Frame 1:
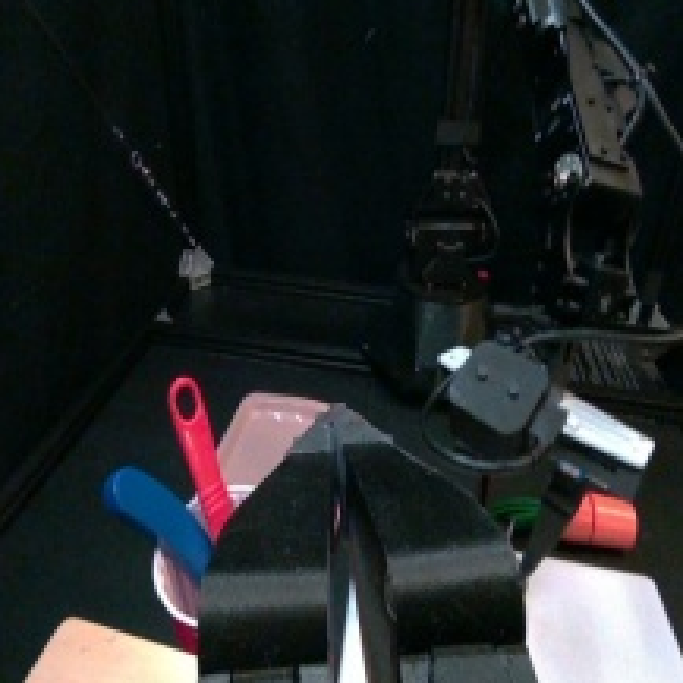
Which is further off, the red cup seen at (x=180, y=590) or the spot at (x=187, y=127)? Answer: The spot at (x=187, y=127) is deeper.
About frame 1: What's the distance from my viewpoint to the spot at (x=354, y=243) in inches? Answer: It's 33.0 in away.
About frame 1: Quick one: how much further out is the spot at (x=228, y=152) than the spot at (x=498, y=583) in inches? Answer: My estimate is 29.9 in.
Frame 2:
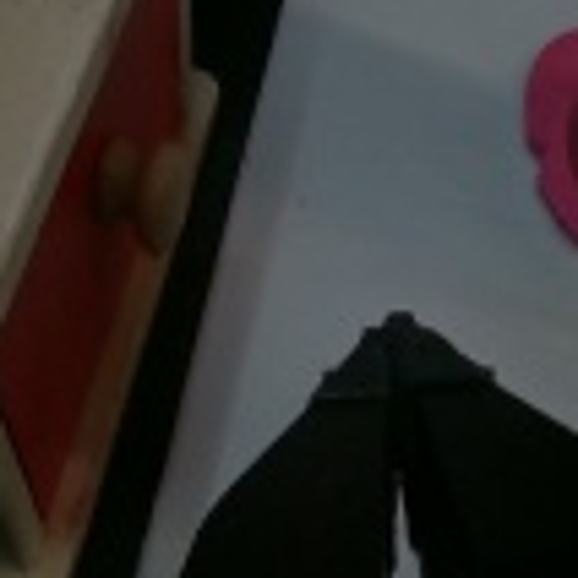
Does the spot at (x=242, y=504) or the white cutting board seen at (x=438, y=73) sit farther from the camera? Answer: The white cutting board seen at (x=438, y=73), I'd say.
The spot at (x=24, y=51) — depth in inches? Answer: Its depth is about 6.8 in.
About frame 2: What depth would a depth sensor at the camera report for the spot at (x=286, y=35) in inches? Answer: Depth: 12.6 in.
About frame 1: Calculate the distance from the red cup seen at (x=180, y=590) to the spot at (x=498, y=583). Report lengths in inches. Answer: ~11.3 in
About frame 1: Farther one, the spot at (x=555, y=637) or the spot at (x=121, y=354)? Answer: The spot at (x=121, y=354) is the more distant one.
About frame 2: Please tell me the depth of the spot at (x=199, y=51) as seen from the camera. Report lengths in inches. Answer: Depth: 12.4 in.
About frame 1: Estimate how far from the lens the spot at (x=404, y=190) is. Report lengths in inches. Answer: Depth: 31.5 in.
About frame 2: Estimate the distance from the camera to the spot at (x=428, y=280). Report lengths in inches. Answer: Its depth is about 11.1 in.
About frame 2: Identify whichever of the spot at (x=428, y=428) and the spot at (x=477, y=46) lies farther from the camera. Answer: The spot at (x=477, y=46) is the more distant one.
